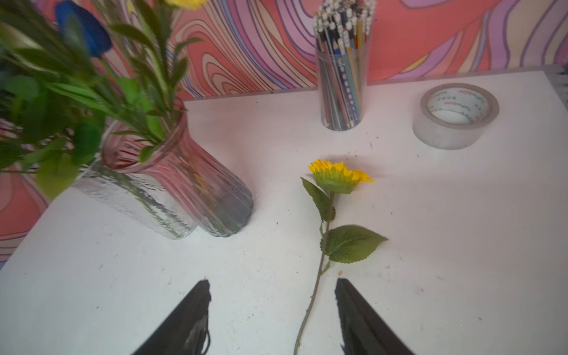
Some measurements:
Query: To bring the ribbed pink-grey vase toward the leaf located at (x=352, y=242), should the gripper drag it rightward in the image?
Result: yes
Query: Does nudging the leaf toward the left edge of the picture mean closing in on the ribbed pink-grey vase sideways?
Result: yes
